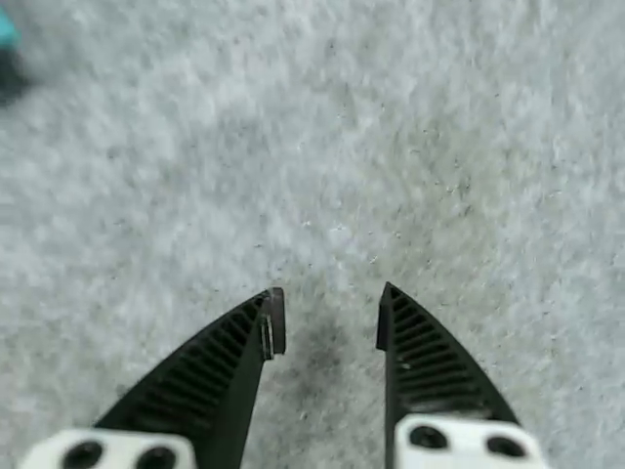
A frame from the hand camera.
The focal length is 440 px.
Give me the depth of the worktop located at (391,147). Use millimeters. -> It's 146mm away.
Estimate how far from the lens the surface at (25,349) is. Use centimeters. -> 12.4cm or so.
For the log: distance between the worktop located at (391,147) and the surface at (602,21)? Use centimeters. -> About 9.6cm, straight-line.
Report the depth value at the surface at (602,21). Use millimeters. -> Close to 162mm.
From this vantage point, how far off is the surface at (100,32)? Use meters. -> 0.116m.
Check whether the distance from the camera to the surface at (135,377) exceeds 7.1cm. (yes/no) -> yes
